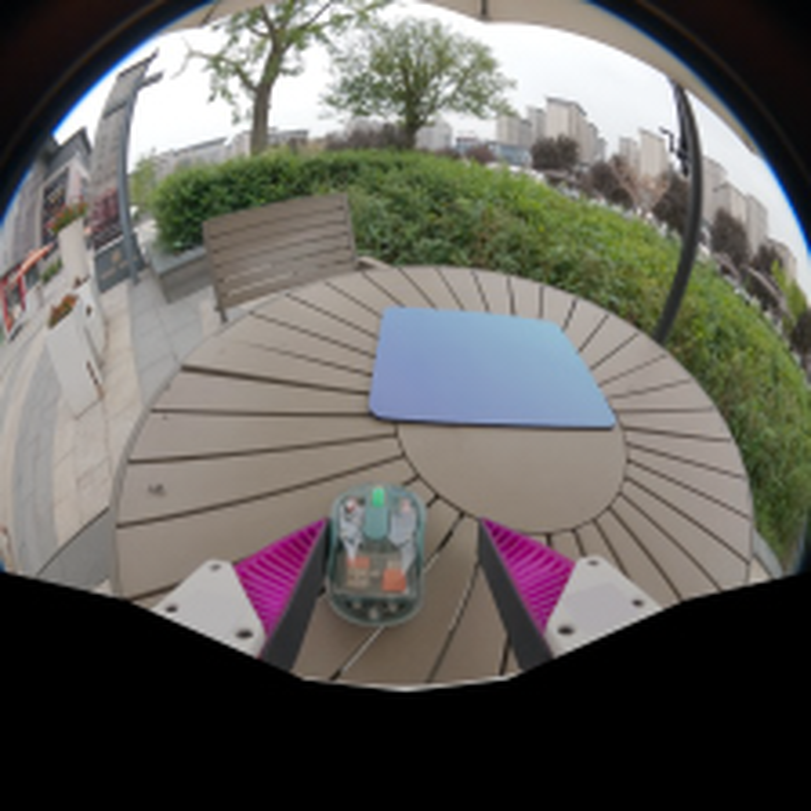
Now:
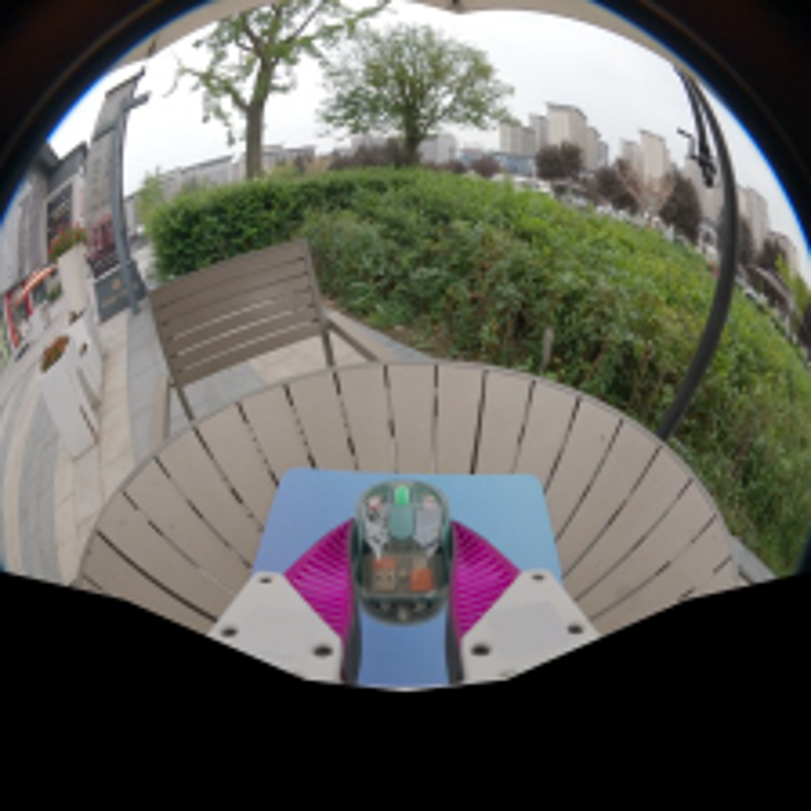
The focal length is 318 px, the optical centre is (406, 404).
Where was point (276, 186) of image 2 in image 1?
[284, 161]
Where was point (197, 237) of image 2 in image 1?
[205, 206]
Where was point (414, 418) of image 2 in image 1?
[465, 293]
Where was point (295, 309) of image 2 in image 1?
[332, 250]
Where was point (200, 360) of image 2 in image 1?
[243, 287]
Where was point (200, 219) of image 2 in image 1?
[211, 189]
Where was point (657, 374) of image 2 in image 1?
hidden
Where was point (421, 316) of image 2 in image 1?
hidden
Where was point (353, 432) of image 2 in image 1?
[424, 296]
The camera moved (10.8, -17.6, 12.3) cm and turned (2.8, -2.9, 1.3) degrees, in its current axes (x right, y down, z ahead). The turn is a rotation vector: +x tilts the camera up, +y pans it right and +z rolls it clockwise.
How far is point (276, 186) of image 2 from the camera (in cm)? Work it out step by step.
Match in image 1: (284, 161)
Lens distortion: too large to triangulate
Estimated depth ≈ 244.1 cm
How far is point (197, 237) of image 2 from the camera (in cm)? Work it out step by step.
Match in image 1: (205, 206)
Lens distortion: too large to triangulate
Estimated depth ≈ 214.4 cm
